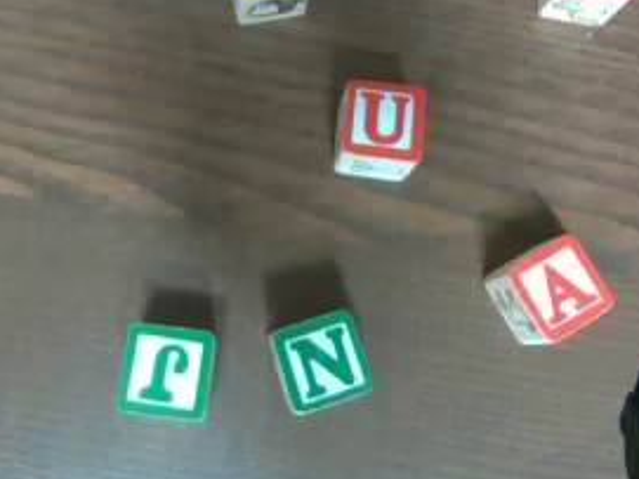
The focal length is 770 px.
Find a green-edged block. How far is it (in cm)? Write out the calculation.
Pixel: (319, 348)
Edges: (309, 321), (335, 405)
Apparent span = √((335 − 309)² + (405 − 321)²) = 88 px
Physical span ≈ 2.9 cm
Distance = focal length × physical span ÷ apparent span = 770 × 2.9 ÷ 88 = 25.4 cm
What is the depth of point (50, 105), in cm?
32.0
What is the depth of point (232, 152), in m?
0.32
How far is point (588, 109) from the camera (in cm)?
32.7
